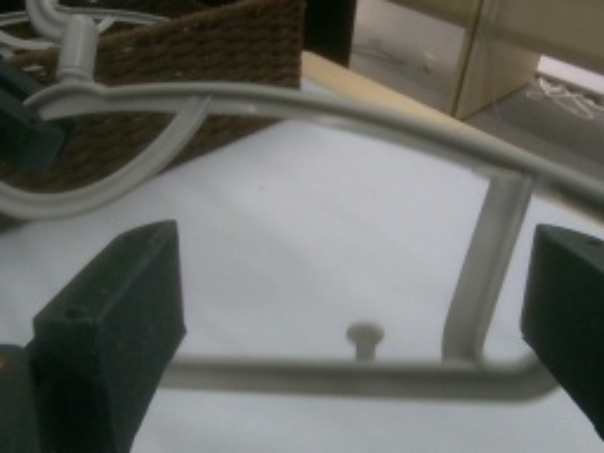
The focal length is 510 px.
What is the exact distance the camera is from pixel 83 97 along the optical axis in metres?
0.20

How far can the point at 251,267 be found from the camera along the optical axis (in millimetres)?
361

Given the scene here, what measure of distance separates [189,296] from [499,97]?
81.54 inches

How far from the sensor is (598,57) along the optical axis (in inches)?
59.78

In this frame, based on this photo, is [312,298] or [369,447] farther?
[312,298]

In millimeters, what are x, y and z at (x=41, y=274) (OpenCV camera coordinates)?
(-176, 33, 347)

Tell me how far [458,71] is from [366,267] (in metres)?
1.69

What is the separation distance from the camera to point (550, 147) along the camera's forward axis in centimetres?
185.3

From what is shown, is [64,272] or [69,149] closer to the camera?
[64,272]

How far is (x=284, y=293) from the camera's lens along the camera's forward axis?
344 mm

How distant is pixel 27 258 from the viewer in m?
0.36

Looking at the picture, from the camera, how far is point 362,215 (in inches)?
16.15

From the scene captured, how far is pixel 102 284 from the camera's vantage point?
7.4cm

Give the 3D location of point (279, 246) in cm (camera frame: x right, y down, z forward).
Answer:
(-1.6, 1.5, 37.9)

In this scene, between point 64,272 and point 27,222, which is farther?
point 27,222

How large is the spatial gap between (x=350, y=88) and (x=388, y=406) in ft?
1.34

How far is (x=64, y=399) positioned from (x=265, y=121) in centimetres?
45.3
